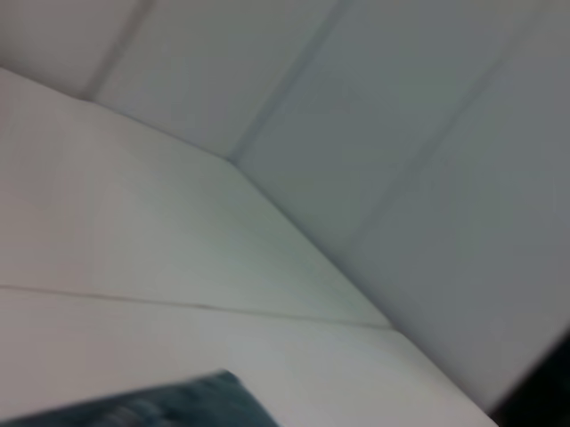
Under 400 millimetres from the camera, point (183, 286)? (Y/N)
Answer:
N
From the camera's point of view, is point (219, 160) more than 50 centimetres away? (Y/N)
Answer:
Y
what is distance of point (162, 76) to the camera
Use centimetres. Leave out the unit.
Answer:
91.5
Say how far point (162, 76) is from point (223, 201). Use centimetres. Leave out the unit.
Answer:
23.3
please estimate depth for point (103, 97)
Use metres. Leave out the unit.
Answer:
0.872
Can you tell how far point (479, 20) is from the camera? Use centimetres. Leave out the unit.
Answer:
91.6
